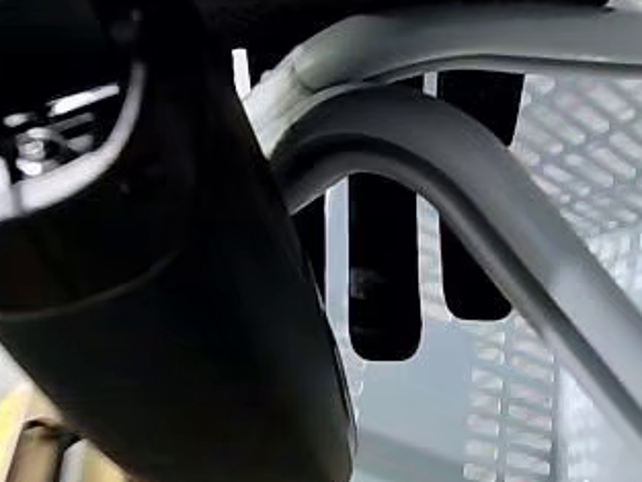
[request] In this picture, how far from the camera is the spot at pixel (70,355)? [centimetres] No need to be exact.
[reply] 6
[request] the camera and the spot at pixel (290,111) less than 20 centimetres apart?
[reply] yes
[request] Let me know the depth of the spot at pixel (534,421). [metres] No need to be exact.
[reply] 0.39
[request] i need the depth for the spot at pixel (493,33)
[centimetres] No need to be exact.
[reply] 8
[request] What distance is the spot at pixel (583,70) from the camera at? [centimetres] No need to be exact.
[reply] 9
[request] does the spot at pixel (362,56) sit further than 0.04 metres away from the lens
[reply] yes
